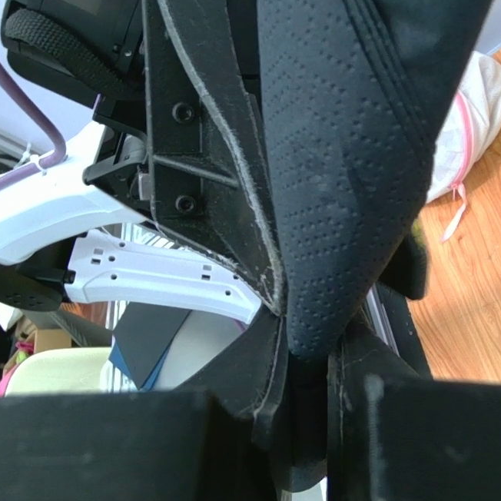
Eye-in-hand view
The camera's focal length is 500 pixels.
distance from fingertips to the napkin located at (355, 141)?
8.3cm.
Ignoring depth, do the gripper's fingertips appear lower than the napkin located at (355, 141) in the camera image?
Yes.
